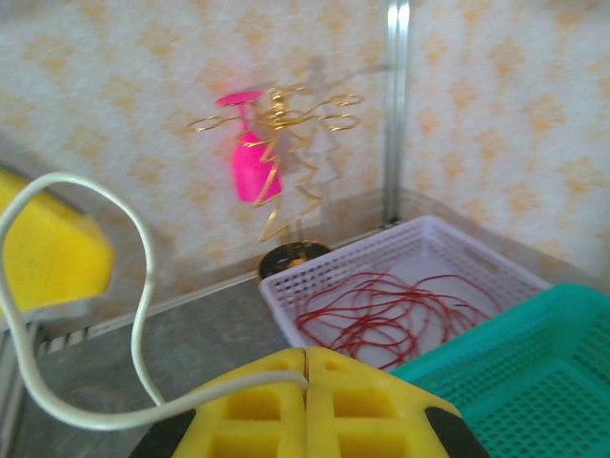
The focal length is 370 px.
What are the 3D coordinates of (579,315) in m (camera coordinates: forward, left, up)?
(0.460, -0.338, -0.111)

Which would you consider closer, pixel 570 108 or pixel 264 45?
pixel 570 108

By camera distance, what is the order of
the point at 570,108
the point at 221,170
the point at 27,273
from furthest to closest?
the point at 221,170
the point at 570,108
the point at 27,273

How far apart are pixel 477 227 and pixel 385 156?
248 mm

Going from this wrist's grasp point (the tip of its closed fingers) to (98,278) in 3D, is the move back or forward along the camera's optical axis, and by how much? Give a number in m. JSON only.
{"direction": "forward", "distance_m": 0.030}

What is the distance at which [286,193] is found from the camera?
2.427ft

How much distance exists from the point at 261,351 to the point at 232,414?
507 millimetres

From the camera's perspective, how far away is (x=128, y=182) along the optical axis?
1.996 ft

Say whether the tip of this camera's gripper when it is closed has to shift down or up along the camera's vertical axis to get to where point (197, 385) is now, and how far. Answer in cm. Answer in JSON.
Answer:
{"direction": "down", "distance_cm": 18.5}

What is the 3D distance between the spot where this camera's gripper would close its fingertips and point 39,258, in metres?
0.10

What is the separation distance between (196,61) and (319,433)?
1.999ft

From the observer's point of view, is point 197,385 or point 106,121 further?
point 106,121

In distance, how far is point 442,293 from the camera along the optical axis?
0.61 meters

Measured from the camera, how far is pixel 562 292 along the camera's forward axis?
458 millimetres

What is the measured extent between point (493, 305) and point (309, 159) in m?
0.41

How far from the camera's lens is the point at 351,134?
739mm

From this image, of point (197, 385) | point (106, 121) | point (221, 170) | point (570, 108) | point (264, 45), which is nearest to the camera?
point (570, 108)

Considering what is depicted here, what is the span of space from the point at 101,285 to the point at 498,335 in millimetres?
430

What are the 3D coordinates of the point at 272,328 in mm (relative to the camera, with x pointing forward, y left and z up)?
(586, 58, -162)

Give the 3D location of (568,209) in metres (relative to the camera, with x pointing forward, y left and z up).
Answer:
(0.488, -0.343, 0.022)

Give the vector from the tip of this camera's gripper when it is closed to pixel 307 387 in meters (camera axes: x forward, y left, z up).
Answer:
(-0.023, 0.001, 0.004)

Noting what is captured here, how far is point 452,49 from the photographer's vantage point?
587 mm

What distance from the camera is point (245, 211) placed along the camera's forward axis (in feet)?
2.37

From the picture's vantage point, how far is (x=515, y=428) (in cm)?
42.2

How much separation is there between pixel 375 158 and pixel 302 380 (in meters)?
0.75

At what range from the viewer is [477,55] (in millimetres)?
546

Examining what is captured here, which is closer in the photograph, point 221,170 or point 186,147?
point 186,147
